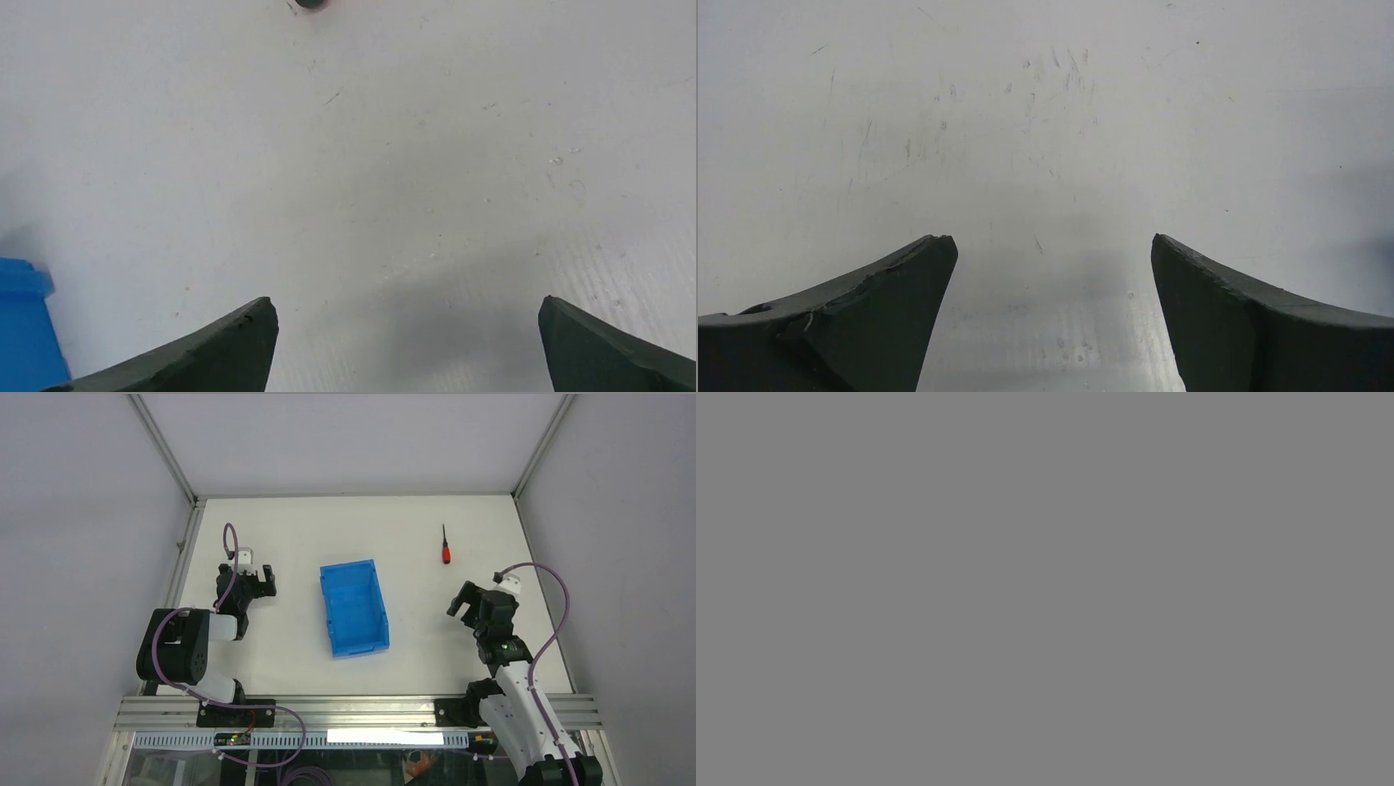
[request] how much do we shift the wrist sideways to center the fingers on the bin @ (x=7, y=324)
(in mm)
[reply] left by 237 mm
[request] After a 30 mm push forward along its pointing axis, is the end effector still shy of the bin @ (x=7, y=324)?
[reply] yes
